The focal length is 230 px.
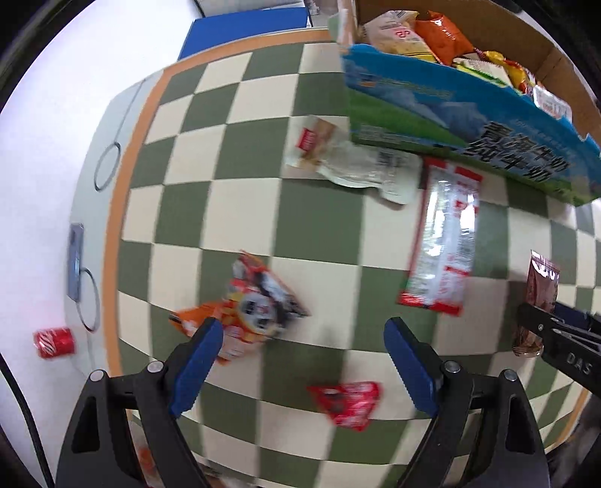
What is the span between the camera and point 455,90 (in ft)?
0.26

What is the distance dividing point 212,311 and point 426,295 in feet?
0.55

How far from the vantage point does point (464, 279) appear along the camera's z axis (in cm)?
15.8

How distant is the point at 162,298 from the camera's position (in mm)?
214

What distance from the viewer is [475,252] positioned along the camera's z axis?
0.515 feet

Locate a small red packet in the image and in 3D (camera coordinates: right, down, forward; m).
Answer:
[348, 400], at (0.039, 0.124, 0.165)

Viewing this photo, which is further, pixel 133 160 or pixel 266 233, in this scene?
pixel 133 160

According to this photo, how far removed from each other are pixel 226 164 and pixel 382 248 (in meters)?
0.17

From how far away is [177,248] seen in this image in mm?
213

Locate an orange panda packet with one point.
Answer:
(248,312)

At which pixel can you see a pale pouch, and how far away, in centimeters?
(349,161), 17.8 centimeters

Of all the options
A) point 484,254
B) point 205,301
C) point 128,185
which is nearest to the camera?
point 484,254

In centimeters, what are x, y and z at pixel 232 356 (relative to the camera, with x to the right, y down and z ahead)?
(-5.9, 8.5, 17.4)

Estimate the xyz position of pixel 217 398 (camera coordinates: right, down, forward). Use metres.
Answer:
(-0.088, 0.149, 0.193)

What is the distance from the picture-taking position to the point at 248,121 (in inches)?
8.21

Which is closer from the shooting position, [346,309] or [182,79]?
[346,309]

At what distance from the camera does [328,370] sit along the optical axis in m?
0.17

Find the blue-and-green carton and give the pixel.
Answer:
(451, 113)

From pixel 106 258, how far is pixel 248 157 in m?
0.25

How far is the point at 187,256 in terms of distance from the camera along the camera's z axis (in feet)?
0.69

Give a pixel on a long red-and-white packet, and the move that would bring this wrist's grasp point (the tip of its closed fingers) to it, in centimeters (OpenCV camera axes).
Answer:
(445,240), offset (11.7, -4.6, 3.1)

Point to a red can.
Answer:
[53, 342]

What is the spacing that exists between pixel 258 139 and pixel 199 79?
177mm
